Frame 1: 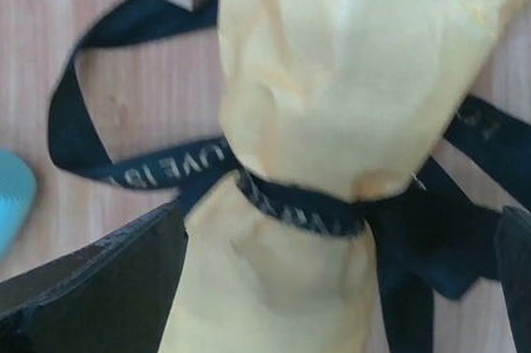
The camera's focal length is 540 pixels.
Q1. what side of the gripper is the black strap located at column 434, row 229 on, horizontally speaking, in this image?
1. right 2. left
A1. 1

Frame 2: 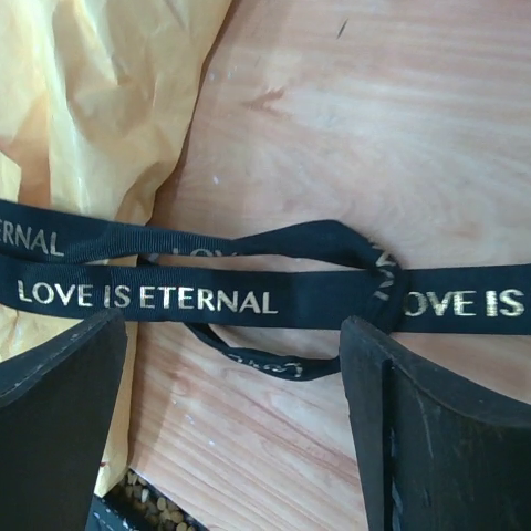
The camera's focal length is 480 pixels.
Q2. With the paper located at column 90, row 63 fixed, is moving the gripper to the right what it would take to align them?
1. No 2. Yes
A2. 1

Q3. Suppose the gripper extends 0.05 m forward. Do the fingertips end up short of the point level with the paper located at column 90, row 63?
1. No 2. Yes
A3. 2

